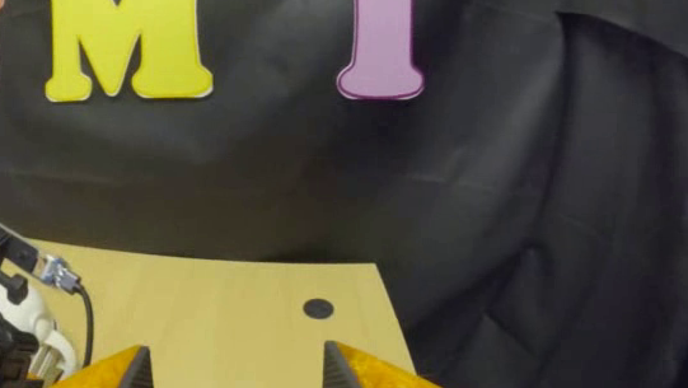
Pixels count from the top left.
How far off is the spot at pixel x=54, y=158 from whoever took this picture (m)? The depth is 0.685m.
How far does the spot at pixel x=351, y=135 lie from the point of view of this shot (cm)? Approximately 72.2cm.
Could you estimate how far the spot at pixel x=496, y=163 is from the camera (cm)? About 80.7cm.
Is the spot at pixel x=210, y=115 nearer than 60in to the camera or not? yep
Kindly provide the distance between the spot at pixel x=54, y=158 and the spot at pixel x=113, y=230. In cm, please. My estimate is 21.6cm.
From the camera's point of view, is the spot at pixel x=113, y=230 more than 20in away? yep
